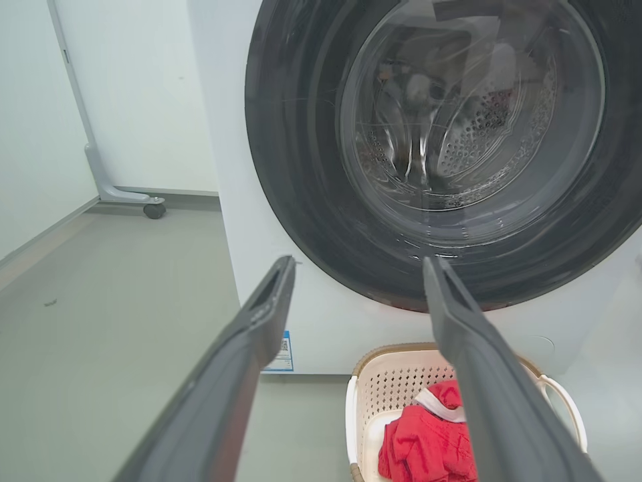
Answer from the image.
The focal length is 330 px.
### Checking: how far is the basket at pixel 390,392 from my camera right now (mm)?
493 mm, roughly.

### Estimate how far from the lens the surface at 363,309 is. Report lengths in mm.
I'd estimate 491 mm.

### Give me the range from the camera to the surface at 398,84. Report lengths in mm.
358 mm, roughly.

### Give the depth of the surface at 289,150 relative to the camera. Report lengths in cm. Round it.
That's 36 cm.

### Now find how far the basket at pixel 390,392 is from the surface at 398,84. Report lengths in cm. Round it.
About 43 cm apart.

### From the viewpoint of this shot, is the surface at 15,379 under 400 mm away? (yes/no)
no

